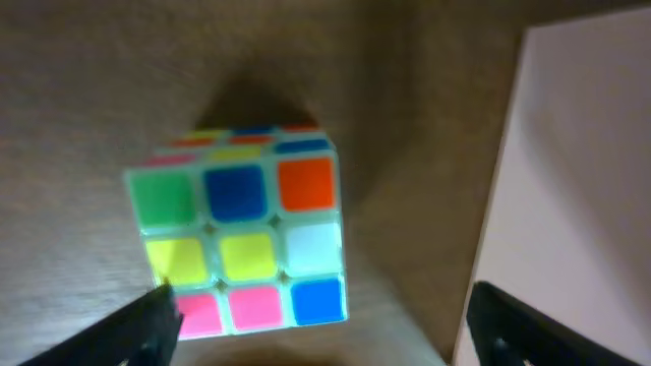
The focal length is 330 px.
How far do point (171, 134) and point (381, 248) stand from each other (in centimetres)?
10.9

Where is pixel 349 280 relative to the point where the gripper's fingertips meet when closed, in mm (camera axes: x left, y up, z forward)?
(-12, -15, 72)

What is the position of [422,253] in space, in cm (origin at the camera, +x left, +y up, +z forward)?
(-4.8, -3.5, 16.7)

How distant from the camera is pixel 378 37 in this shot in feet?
0.433

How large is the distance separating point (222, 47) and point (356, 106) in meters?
0.058

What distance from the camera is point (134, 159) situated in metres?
0.138

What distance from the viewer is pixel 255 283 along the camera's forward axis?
0.322 ft

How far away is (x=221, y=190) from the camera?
0.292 feet

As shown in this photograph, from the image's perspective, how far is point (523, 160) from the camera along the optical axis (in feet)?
0.451

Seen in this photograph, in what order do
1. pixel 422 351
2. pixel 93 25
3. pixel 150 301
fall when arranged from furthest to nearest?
pixel 422 351 > pixel 93 25 > pixel 150 301

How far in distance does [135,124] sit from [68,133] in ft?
0.088

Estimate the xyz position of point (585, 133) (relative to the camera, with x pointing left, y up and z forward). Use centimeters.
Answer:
(-8.6, 1.7, 10.9)

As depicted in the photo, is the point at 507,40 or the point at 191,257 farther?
the point at 507,40

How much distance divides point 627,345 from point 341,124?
0.118m

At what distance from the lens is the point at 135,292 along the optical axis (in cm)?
15.7

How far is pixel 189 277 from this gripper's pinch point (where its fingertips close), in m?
0.040

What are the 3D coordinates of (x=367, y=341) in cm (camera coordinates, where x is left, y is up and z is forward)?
(-2.2, -8.6, 18.1)

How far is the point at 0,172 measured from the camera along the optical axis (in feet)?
0.441

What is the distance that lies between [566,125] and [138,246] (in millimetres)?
182

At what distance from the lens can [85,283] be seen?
0.503ft

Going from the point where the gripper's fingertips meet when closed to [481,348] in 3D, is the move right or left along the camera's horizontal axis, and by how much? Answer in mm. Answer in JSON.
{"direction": "right", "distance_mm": 42}

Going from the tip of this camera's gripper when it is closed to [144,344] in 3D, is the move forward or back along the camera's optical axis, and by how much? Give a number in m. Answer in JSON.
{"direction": "back", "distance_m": 0.017}

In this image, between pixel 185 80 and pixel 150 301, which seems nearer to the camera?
pixel 150 301

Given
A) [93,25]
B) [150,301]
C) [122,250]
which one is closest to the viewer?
[150,301]

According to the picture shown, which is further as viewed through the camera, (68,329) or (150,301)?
(68,329)

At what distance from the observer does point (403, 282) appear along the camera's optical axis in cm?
17.1

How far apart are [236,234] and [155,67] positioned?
0.081 metres
